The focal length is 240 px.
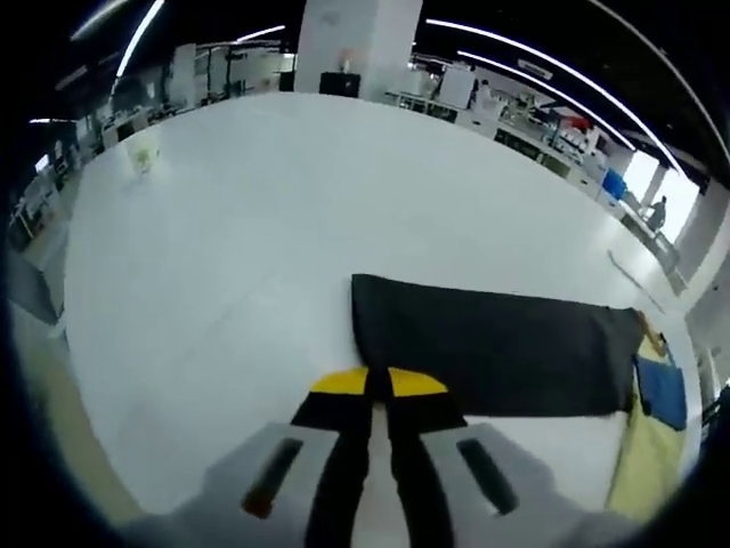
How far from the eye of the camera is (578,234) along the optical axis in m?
0.351

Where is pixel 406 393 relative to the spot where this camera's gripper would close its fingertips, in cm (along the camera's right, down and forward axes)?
(1.6, 0.1, -3.3)

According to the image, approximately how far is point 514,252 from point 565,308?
0.297 feet

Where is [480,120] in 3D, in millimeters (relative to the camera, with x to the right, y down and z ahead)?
(950, -1352, 1724)

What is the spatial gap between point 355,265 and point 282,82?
318.7 centimetres

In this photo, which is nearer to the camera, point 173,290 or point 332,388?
point 332,388

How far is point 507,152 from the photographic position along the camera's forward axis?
0.713 meters

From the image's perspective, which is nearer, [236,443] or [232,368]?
[236,443]

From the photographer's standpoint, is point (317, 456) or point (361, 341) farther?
point (361, 341)

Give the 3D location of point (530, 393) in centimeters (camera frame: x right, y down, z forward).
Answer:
(10.9, 8.6, 12.7)

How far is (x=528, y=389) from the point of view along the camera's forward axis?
12.8 centimetres

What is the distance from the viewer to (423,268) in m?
0.205

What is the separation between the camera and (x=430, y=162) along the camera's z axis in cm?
41.5

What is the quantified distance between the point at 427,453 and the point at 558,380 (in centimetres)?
15.3

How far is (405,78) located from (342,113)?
183.8 centimetres

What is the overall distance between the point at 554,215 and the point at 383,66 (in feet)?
8.397

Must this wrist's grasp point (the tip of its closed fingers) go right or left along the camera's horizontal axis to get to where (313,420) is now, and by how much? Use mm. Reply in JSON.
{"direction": "left", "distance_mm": 19}

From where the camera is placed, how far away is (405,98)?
6.385 feet

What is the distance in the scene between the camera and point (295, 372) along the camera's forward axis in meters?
0.124

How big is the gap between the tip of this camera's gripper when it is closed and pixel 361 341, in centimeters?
2.0

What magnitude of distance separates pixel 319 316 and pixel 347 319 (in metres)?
0.018

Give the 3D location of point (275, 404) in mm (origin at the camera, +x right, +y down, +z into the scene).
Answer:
(-54, 73, 108)

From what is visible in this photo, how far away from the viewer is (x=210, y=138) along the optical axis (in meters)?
0.425

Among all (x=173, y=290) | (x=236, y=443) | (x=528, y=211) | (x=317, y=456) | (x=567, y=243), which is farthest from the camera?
(x=528, y=211)

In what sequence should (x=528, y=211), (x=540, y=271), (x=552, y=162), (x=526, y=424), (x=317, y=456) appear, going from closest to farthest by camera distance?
(x=317, y=456)
(x=526, y=424)
(x=540, y=271)
(x=528, y=211)
(x=552, y=162)

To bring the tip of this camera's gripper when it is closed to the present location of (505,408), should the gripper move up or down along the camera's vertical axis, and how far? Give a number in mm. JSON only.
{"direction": "down", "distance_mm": 38}

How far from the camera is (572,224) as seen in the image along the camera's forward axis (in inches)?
14.93
